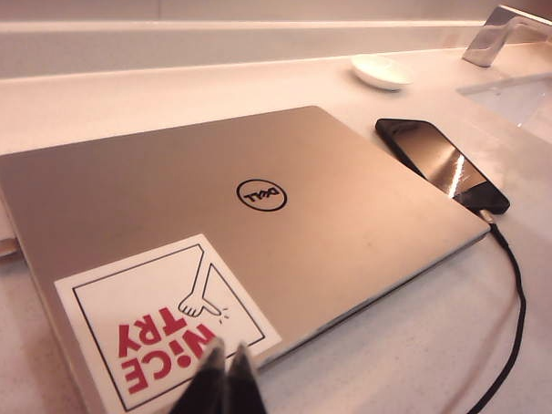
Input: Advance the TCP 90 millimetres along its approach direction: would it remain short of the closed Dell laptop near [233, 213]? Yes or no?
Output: yes
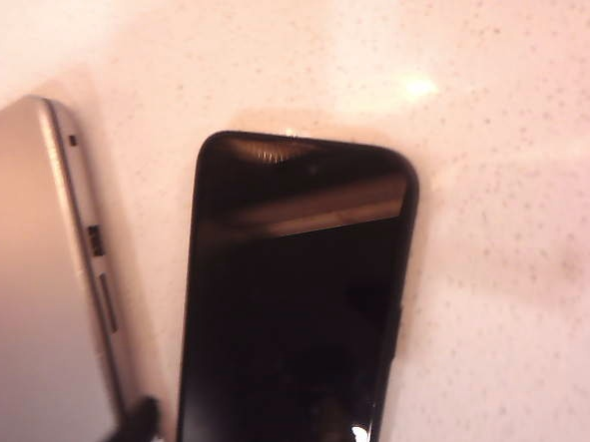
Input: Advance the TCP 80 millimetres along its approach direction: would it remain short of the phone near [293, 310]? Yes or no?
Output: no
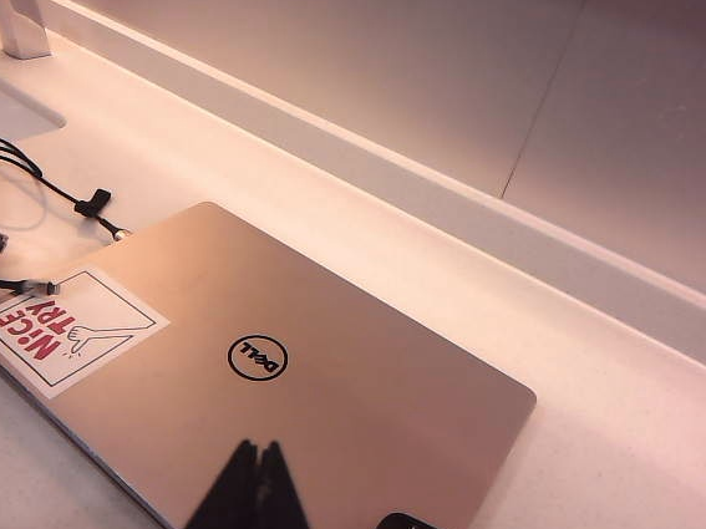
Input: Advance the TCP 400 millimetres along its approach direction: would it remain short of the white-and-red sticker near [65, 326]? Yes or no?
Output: no
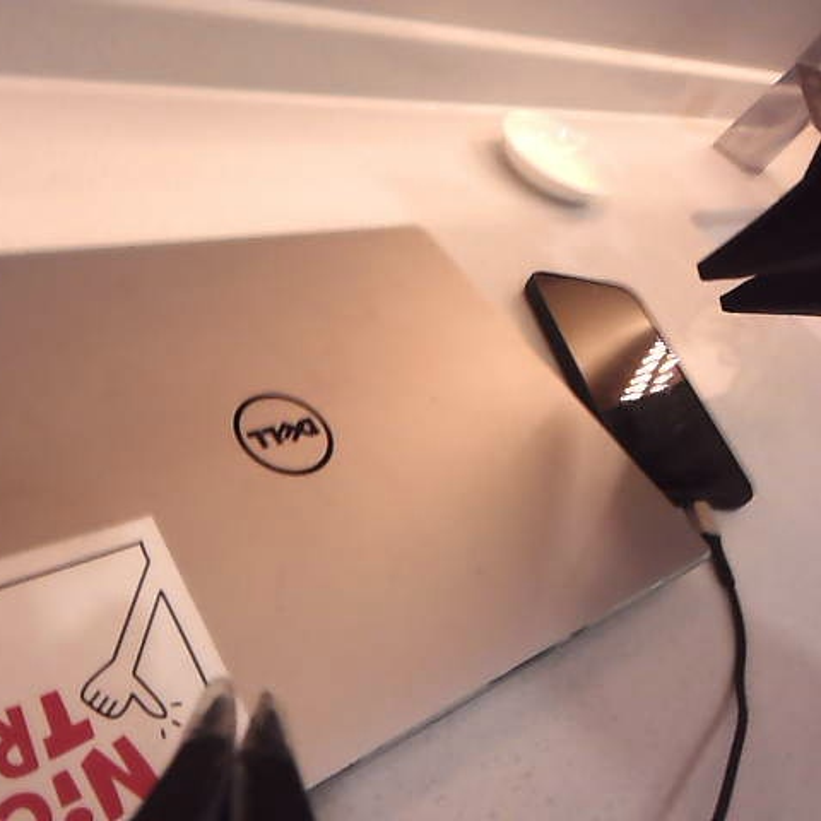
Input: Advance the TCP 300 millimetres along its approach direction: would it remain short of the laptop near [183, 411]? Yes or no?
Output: no
